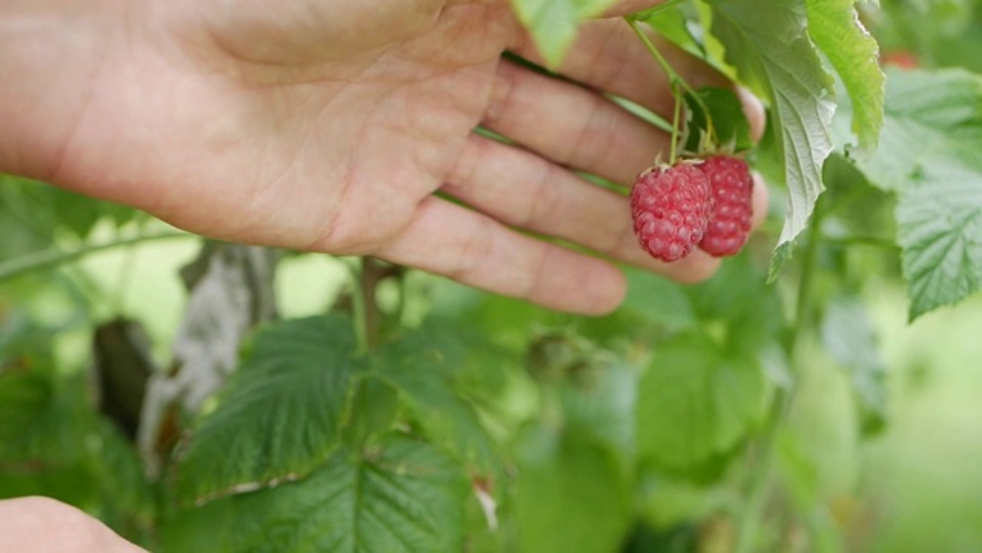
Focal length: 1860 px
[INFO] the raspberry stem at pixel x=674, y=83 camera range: 40cm
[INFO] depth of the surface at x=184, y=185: 40cm
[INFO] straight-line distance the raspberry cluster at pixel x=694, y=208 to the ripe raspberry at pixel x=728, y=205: 2cm
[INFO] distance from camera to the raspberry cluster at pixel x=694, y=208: 38cm
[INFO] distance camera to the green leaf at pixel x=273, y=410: 43cm
